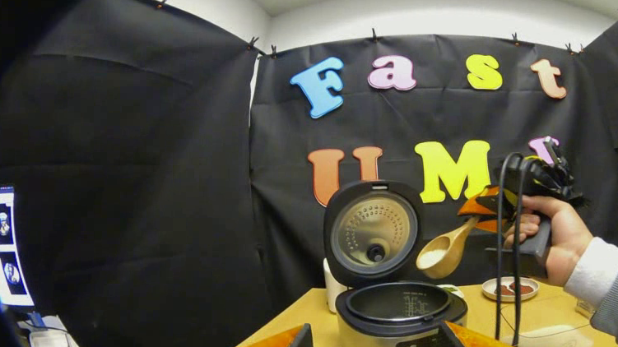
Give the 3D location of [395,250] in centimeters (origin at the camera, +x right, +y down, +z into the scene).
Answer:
(18.1, 18.6, 51.4)

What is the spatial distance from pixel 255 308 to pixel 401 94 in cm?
127.2

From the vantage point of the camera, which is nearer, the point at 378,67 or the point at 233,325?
the point at 233,325

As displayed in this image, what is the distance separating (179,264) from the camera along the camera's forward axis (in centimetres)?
82.8

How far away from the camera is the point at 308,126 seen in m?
1.210

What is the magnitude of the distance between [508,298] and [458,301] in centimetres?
38.4

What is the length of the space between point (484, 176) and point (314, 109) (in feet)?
2.775

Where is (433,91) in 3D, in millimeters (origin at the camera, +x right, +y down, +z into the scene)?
(542, -457, 1073)

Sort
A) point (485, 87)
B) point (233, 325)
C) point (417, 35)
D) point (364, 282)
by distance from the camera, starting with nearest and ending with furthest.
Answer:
1. point (364, 282)
2. point (233, 325)
3. point (485, 87)
4. point (417, 35)

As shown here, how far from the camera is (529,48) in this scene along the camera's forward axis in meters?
0.921

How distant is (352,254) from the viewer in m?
0.508

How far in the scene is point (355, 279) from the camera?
49.2 cm

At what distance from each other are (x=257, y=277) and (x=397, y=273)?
751mm

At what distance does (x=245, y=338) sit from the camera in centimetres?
90.5

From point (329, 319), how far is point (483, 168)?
925 mm

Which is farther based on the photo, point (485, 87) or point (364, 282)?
point (485, 87)

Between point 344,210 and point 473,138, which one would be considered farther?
point 473,138

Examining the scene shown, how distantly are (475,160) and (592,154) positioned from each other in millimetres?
659

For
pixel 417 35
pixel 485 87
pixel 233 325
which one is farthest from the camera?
pixel 417 35

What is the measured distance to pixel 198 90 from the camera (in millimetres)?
1009

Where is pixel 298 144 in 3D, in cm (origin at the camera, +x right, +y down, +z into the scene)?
(-5.3, -15.0, 119.2)

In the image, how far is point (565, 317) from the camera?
301 mm

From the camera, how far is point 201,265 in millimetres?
890
